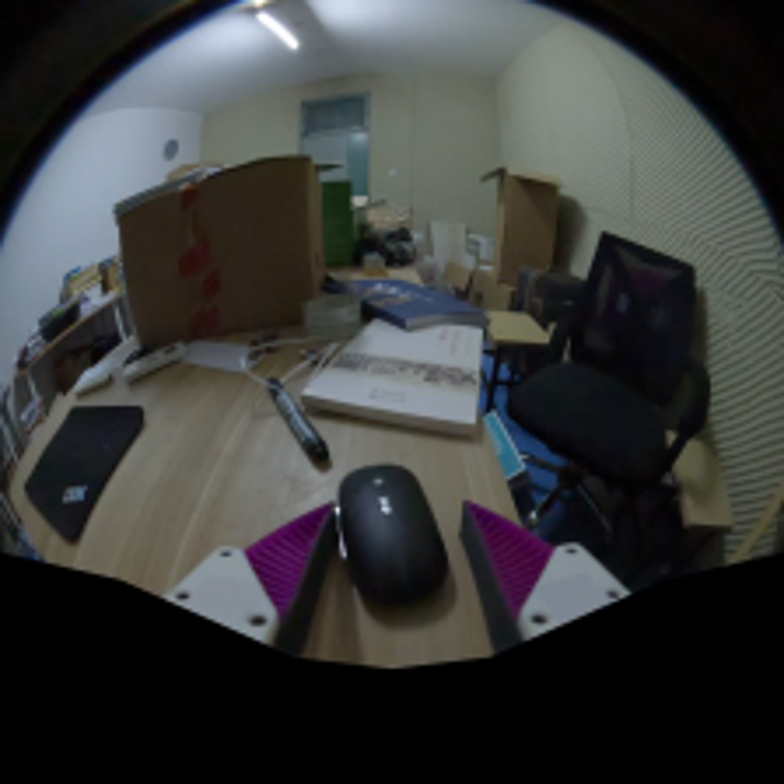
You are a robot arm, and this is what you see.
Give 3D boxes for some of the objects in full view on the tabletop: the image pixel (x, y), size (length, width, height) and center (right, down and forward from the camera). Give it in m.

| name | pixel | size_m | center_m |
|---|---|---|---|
| black computer mouse | [393, 547] | [0.082, 0.054, 0.037] | [-0.002, 0.087, 0.167] |

